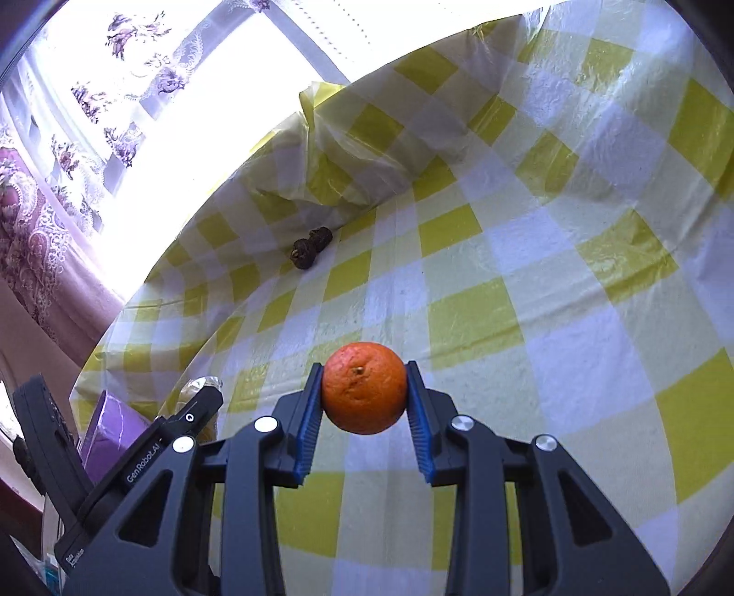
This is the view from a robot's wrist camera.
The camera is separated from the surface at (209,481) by 2.5 inches.
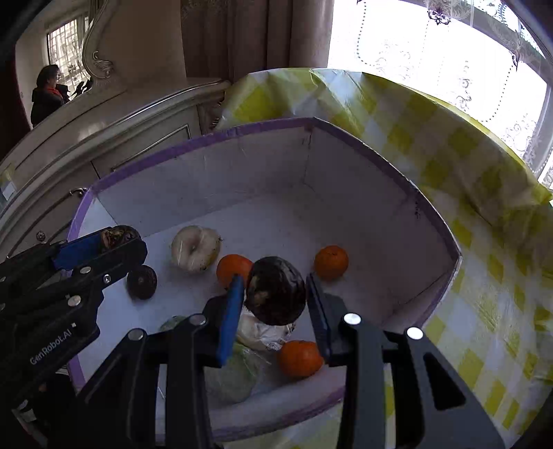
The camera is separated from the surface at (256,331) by 6.8 inches.
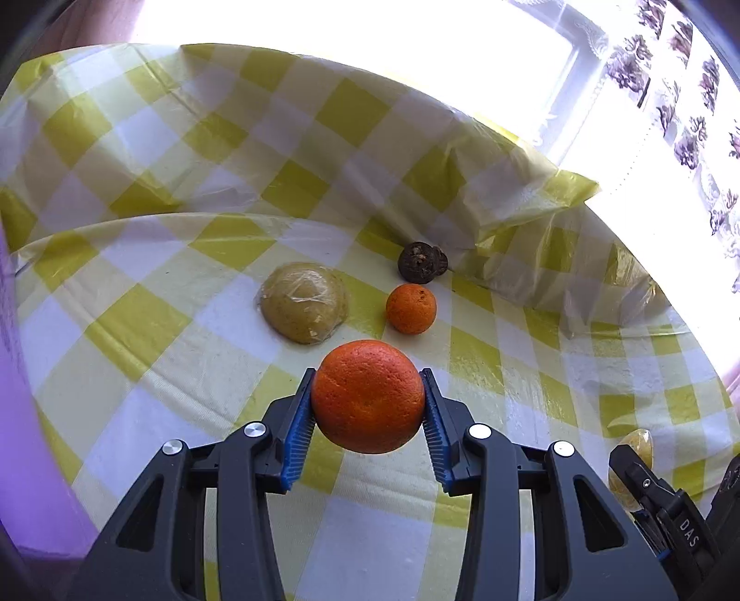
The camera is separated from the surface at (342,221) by 11.6 inches.
